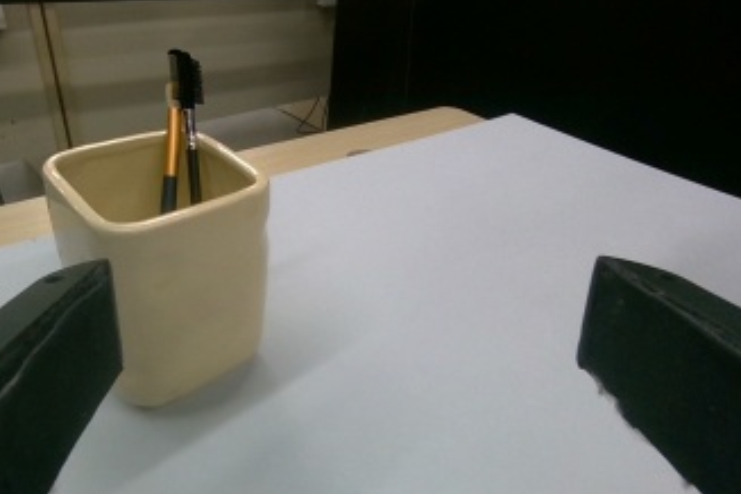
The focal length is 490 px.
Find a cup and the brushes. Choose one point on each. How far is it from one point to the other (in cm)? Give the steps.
Cup: at (162, 270), depth ≈ 19.6 cm
Brushes: at (173, 141), depth ≈ 25.2 cm
Offset across the image ≈ 6.4 cm
Depth offset = 25.2 − 19.6 = 5.6 cm
Straight-line distance = √(offset across the image² + depth offset²) = √(6.4² + 5.6²) = 8.5 cm
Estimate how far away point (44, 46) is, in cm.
124.4
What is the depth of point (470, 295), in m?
0.340
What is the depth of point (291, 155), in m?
0.548
